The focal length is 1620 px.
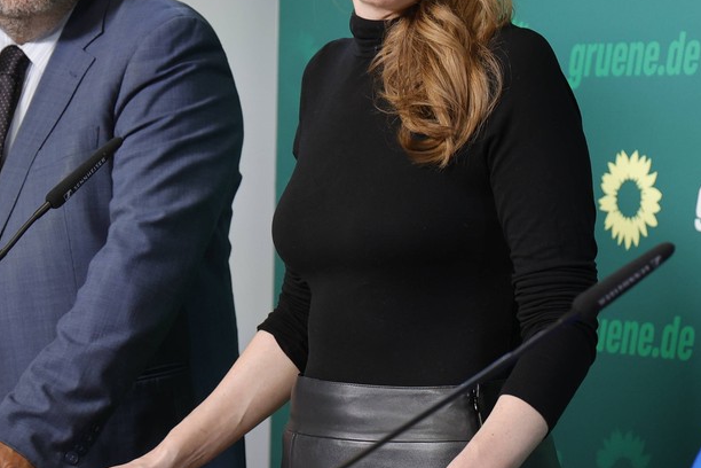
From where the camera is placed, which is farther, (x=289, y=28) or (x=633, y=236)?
(x=289, y=28)

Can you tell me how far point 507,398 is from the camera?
2000 mm

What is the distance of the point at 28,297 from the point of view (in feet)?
9.19

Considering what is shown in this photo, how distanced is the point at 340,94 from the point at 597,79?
1.26m

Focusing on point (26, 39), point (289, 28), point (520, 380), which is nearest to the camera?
point (520, 380)

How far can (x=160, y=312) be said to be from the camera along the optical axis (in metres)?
2.70

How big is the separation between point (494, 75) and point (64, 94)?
102 centimetres

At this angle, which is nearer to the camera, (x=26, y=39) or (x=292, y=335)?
(x=292, y=335)

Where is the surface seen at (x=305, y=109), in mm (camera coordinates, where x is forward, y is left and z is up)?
(2448, 67, 186)

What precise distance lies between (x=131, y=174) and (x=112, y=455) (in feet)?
1.53

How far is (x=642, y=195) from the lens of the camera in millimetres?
3319

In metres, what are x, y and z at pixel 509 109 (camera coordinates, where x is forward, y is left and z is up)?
(2.11, -0.21, 0.16)

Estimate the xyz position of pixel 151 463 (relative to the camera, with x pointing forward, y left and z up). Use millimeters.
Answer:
(2333, 277, -323)

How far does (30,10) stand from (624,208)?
4.11 ft

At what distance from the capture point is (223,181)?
2844mm

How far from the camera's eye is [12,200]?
284 cm

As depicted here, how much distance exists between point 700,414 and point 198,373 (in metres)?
1.00

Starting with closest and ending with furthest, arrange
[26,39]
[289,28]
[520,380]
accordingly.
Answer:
1. [520,380]
2. [26,39]
3. [289,28]

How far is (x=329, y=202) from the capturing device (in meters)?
2.23

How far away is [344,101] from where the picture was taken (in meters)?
2.30

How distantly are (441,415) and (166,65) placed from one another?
1.02 meters

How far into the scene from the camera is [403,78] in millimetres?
2174
